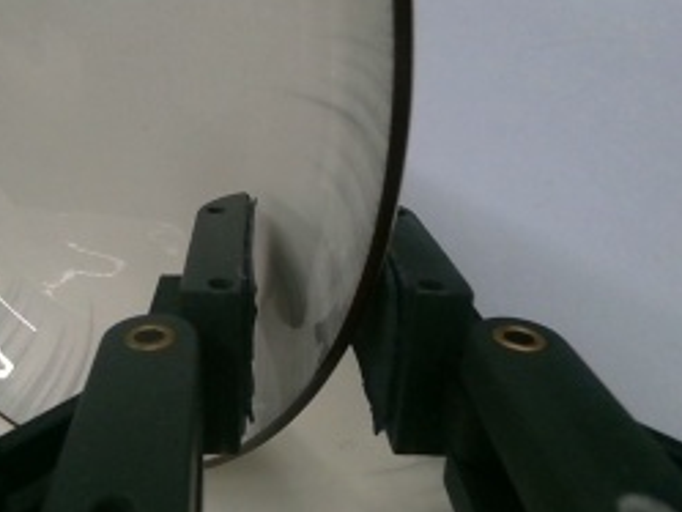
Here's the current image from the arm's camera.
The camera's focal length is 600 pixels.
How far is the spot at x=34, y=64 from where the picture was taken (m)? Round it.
0.14

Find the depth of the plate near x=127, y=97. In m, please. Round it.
0.13

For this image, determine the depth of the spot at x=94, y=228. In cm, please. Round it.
15

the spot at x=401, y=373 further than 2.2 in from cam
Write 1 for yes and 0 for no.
1

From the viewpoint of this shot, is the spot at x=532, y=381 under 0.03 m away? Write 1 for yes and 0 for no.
0

